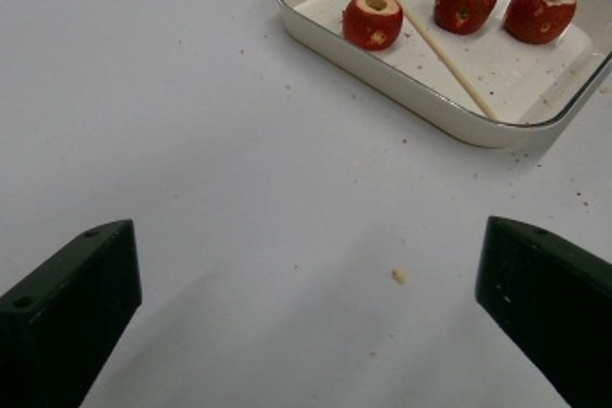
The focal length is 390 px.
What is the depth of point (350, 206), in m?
0.144
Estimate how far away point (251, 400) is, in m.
0.105
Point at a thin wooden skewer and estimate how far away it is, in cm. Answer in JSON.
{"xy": [417, 25], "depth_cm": 20.9}
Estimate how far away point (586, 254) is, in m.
0.070
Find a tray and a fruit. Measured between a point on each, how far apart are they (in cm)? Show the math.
Tray: pixel (534, 82), depth ≈ 18.9 cm
Fruit: pixel (371, 18), depth ≈ 18.1 cm
Gap in the image plane ≈ 8.7 cm
Depth gap = 18.9 - 18.1 = 0.8 cm
Distance = sqrt(gap in the image plane^2 + depth gap^2) = sqrt(8.7^2 + 0.8^2) = 8.7 cm
